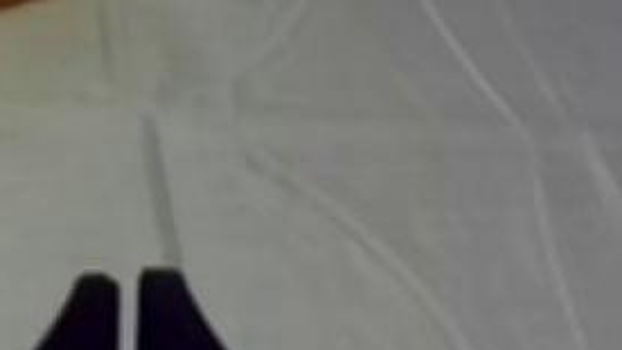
What depth would a depth sensor at the camera report for point (84, 152) in inches? Round it.
=> 13
Can you tell me whether point (271, 129) or point (190, 265) is closer to the camera?
=> point (190, 265)
Under 11 inches from the camera, point (98, 55)?
=> No.
Please verify whether the lens is less than 30 inches from point (578, 16).
=> Yes.
